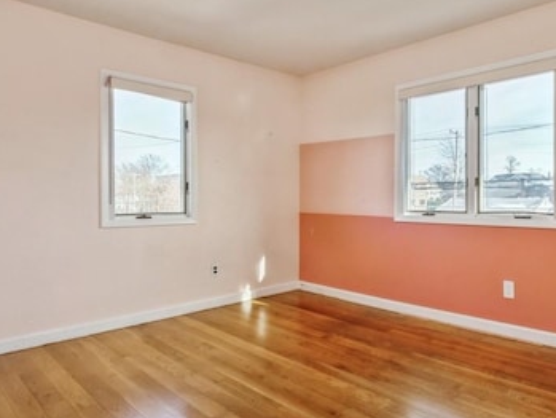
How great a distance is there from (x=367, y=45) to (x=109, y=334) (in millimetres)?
3395

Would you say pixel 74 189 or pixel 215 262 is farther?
pixel 215 262

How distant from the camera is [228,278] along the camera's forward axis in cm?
468

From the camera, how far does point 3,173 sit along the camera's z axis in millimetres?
3549

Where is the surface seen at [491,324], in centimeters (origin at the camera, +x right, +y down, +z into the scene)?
(176, 96, 327)

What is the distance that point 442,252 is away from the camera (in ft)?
12.0

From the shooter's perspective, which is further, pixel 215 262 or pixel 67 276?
pixel 215 262

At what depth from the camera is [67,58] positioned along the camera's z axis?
12.4ft

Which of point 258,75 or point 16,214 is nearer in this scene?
point 16,214

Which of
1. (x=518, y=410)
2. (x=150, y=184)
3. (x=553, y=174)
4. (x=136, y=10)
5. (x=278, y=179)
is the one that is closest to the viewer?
(x=518, y=410)

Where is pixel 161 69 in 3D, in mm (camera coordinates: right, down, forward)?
(-1021, -1294, 4254)

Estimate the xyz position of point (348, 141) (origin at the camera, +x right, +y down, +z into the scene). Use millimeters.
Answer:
(788, -738, 4603)

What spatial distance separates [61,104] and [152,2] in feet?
3.54

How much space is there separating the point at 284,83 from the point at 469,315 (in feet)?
10.7

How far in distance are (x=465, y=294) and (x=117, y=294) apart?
2995mm

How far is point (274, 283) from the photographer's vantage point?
503 centimetres

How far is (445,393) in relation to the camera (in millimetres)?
2345

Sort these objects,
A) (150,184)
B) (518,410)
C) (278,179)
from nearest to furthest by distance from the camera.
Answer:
(518,410) → (150,184) → (278,179)

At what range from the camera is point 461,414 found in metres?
2.11

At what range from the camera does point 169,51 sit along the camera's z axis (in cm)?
429

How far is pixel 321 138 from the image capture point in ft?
16.2

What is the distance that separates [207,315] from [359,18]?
2994mm

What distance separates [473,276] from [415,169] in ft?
3.81
